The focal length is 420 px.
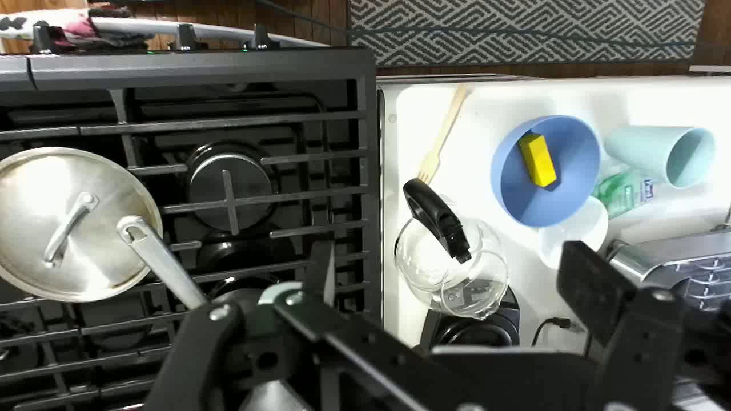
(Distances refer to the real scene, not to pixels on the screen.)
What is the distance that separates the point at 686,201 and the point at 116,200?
92.6 cm

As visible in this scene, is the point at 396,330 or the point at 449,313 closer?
the point at 449,313

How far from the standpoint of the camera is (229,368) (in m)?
0.095

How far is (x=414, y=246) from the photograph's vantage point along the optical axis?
64.4 cm

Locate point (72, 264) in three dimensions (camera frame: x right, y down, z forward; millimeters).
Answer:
(-364, 68, 516)

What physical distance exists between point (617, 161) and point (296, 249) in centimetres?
54.5

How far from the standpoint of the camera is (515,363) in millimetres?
93

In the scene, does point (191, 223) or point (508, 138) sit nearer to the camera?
point (191, 223)

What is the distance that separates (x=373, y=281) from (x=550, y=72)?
1375mm

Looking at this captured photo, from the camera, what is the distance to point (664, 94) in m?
0.689

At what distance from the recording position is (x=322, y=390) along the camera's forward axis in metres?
0.099

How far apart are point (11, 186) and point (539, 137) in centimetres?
67.8

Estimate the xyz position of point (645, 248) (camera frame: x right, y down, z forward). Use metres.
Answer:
(0.460, 0.067, 0.700)

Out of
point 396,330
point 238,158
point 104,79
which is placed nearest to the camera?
point 104,79

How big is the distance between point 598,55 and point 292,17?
1197mm

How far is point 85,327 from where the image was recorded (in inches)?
22.18

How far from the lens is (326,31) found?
55.26 inches

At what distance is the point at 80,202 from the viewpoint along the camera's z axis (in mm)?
490

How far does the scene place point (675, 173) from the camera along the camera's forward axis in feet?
1.988

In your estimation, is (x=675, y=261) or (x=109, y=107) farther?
(x=675, y=261)

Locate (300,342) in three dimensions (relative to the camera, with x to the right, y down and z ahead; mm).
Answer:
(-17, 34, 107)

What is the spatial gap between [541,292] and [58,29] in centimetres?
83.8

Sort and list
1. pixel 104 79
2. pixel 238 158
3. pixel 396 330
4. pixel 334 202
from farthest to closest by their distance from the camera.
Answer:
pixel 396 330, pixel 334 202, pixel 238 158, pixel 104 79
